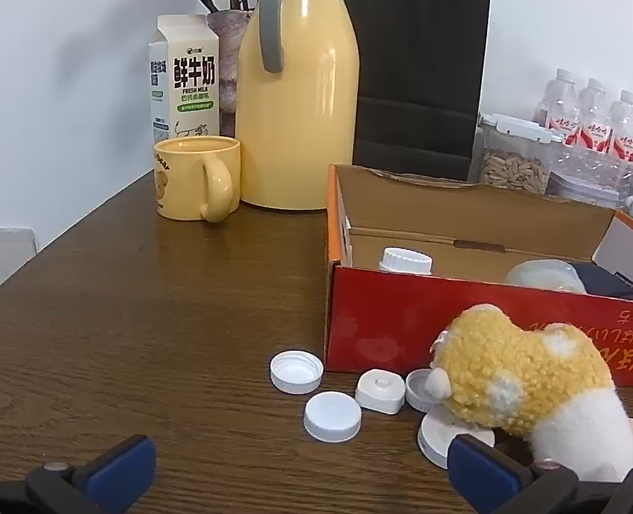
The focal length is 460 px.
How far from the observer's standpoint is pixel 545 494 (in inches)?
2.94

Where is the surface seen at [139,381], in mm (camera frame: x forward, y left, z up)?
(248, 104, -71)

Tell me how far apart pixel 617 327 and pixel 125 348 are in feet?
1.038

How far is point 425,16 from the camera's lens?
0.546 meters

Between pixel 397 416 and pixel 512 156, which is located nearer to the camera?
pixel 397 416

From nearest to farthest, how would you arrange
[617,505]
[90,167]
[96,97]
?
[617,505] → [96,97] → [90,167]

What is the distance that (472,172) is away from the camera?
0.644 m

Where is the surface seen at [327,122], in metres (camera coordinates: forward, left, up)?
(0.489, -0.012, 0.147)

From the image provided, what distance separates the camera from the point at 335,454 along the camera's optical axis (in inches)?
8.31

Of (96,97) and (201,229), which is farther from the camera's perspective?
(96,97)

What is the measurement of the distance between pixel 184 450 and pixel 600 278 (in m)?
0.369

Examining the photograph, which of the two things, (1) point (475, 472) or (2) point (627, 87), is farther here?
(2) point (627, 87)

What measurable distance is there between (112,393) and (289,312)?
0.455 ft

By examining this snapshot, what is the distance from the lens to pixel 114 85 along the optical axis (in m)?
0.721

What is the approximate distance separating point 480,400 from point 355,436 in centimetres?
6.7

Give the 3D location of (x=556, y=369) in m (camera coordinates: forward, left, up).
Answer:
(0.197, -0.117, -0.051)

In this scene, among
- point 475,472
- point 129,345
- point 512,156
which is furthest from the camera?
point 512,156

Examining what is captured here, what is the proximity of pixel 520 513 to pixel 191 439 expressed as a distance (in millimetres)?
181

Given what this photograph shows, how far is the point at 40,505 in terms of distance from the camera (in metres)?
0.069

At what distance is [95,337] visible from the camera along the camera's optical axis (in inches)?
11.18

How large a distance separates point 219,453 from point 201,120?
1.556 ft

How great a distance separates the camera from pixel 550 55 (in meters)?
0.634

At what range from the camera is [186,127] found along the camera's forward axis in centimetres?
56.7
